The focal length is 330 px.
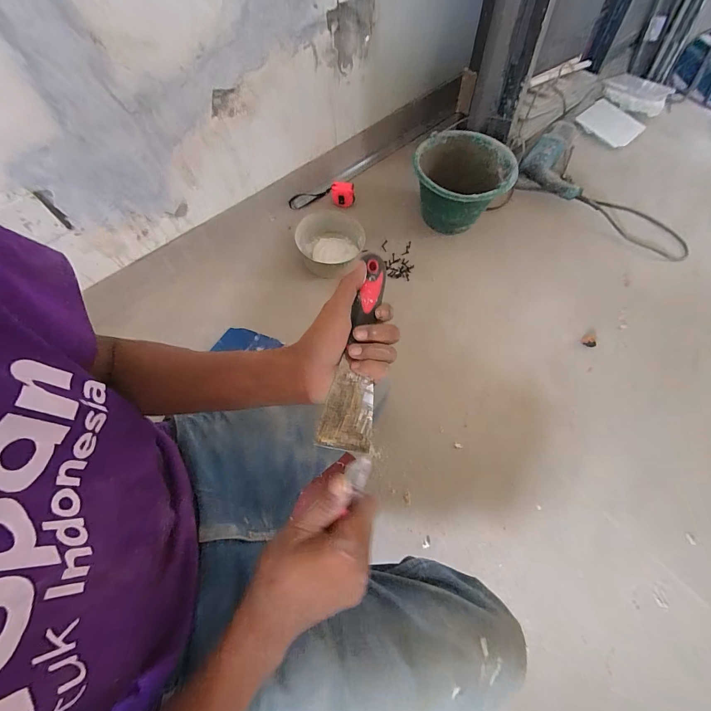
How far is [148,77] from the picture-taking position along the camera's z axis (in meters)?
0.583

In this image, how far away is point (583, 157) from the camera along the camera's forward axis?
1158mm

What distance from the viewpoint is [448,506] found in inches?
27.40

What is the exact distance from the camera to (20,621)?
206mm

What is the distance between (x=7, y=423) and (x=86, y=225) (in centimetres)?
63.0

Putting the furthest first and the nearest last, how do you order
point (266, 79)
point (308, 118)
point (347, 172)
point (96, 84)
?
point (347, 172) → point (308, 118) → point (266, 79) → point (96, 84)

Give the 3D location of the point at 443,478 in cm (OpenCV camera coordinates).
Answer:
(19.2, 26.7, 72.0)

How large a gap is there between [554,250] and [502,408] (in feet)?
1.625

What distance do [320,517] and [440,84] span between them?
1277 millimetres

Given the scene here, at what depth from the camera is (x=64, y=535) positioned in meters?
0.252

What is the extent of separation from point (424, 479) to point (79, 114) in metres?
0.926

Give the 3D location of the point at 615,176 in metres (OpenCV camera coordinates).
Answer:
(0.906, -0.622, 1.153)

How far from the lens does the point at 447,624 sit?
1.270 feet

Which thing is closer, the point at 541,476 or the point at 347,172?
the point at 541,476

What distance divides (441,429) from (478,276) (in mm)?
447

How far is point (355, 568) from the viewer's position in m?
0.259

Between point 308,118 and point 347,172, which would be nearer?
point 308,118

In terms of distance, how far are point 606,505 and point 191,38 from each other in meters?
1.214

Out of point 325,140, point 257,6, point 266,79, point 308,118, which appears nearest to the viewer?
point 257,6

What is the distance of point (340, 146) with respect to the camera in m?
1.021

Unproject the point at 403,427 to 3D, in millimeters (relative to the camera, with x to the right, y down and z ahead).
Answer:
(111, 164, 761)

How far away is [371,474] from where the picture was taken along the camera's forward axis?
715 millimetres

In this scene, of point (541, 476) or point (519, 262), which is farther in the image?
point (519, 262)
